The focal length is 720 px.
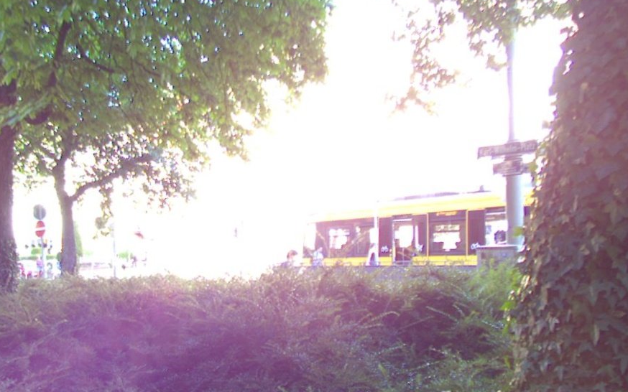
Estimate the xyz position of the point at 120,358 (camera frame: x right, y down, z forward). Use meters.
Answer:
(-1.53, 1.25, 5.47)

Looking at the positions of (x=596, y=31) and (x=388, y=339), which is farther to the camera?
(x=388, y=339)

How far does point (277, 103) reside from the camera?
10515 millimetres

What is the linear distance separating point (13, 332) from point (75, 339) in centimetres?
48

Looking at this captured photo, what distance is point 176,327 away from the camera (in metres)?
5.95

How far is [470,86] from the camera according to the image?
348 inches

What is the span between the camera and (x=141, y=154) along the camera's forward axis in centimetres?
2137

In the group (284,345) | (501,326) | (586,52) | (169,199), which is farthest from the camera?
(169,199)

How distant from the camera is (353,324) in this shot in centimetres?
547

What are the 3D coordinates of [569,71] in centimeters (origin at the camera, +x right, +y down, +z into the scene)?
(112, -53, 356)

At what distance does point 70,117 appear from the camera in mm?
12100

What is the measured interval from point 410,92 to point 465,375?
3810mm

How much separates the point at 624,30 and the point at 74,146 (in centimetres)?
1685

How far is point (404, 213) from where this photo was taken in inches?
1127

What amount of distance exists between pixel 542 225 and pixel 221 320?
7.42ft

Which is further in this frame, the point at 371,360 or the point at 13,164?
the point at 13,164

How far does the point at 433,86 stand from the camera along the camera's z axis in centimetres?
954

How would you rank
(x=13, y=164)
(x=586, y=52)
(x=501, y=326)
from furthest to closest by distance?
(x=13, y=164) → (x=501, y=326) → (x=586, y=52)

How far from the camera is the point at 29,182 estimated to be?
2130cm

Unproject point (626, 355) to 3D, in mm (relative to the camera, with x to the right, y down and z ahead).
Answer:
(1330, 682, 3363)

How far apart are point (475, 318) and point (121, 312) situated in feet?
9.21

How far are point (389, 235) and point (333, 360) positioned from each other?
957 inches
